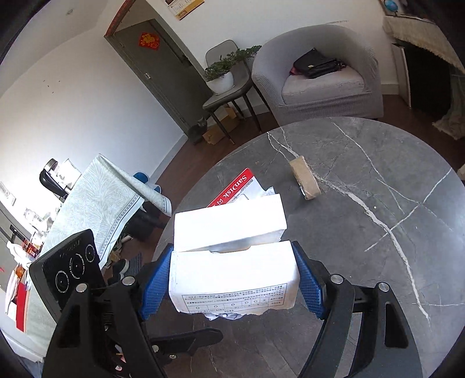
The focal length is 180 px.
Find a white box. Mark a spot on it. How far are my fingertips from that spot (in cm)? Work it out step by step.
Where the fingertips would meet: at (233, 245), depth ≈ 12.9 cm
White box: at (236, 226), depth ≈ 11.0 cm
Forward = object depth - fingertip depth = 11.0 - 12.9 = -1.9 cm
Right of the fingertips ≈ 0.2 cm
Down from the fingertips ≈ -1.8 cm
Distance = √(forward² + right² + down²) = √((-1.9)² + 0.2² + (-1.8)²) = 2.6 cm
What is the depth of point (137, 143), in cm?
185.6
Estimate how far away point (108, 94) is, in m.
1.460
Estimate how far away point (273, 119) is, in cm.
145.2
